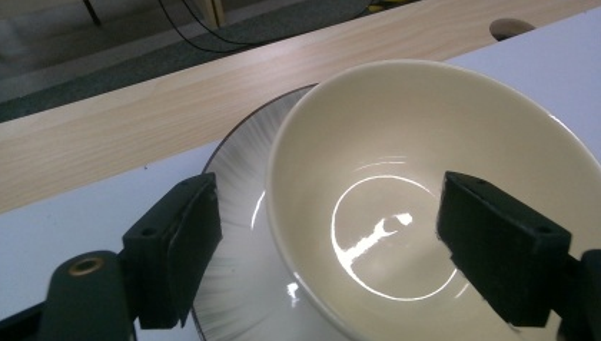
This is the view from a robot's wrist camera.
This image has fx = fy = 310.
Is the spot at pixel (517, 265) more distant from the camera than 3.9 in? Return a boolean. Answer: False
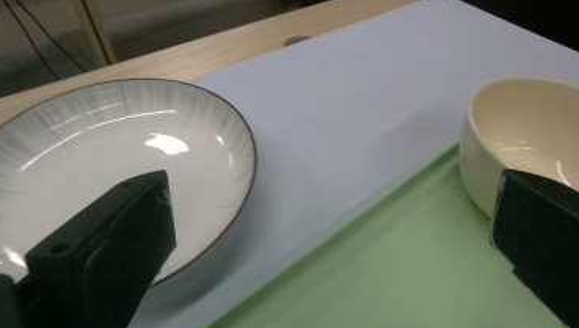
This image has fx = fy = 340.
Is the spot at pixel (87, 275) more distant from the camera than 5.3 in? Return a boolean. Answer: False
